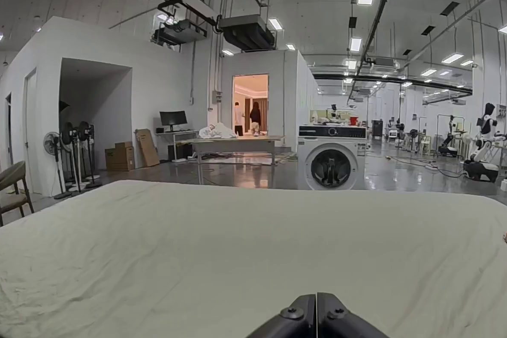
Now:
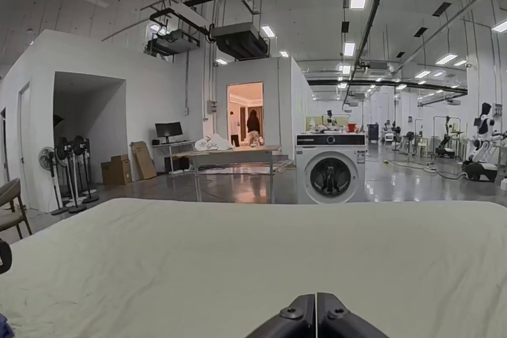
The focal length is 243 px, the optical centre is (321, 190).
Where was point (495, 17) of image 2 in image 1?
[503, 19]
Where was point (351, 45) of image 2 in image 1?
[358, 40]
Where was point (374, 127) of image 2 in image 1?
[378, 124]
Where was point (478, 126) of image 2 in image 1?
[480, 126]
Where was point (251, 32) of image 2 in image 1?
[258, 24]
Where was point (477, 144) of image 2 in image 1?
[479, 144]
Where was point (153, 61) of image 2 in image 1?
[160, 50]
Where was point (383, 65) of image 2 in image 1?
[389, 62]
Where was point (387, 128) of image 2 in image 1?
[391, 125]
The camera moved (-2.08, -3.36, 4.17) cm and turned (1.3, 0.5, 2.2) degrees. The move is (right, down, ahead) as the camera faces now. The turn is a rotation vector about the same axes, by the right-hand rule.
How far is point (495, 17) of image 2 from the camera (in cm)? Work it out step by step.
Same point in image 1: (503, 19)
Lens distortion: too large to triangulate
Depth by eye ≈ 472.5 cm
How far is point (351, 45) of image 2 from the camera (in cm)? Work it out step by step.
Same point in image 1: (358, 40)
Lens distortion: too large to triangulate
Depth by eye ≈ 660.0 cm
